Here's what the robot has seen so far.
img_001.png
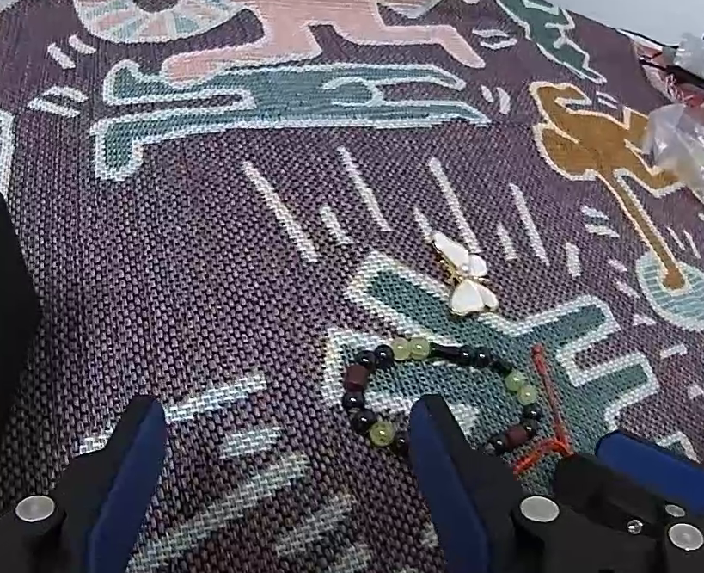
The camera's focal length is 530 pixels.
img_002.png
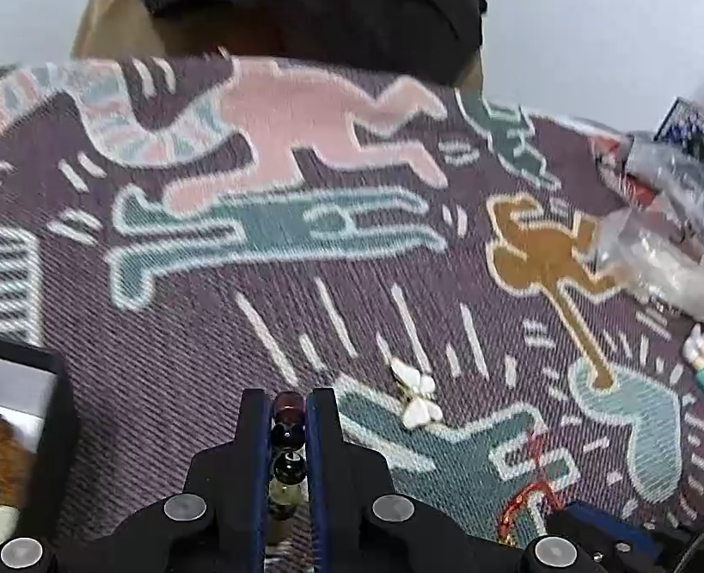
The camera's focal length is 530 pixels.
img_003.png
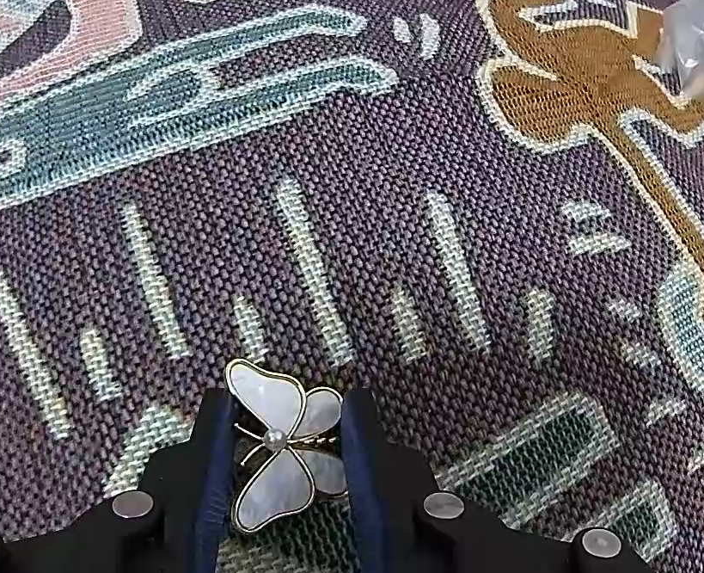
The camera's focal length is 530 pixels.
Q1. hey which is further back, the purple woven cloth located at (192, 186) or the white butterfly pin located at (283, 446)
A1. purple woven cloth

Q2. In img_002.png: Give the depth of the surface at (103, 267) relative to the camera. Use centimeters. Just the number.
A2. 26.6

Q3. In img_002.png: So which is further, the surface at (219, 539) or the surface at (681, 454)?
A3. surface at (681, 454)

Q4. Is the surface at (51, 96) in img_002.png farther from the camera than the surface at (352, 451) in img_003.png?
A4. yes

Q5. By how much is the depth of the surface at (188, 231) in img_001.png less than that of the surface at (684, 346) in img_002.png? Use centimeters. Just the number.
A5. 18.1

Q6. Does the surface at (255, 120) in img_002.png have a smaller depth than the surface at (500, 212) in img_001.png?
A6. no

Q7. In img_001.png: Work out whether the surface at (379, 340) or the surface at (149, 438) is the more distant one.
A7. surface at (379, 340)

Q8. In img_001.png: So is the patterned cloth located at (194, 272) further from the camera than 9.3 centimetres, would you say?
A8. yes

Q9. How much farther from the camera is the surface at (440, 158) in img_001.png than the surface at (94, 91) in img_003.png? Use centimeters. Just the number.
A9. 9.5

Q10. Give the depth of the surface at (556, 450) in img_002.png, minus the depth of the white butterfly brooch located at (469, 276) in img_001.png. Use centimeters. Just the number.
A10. 6.4

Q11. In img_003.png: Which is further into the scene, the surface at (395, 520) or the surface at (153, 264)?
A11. surface at (153, 264)

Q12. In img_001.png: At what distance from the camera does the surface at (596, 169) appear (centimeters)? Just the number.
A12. 31.5

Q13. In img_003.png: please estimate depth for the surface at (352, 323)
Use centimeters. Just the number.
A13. 14.4

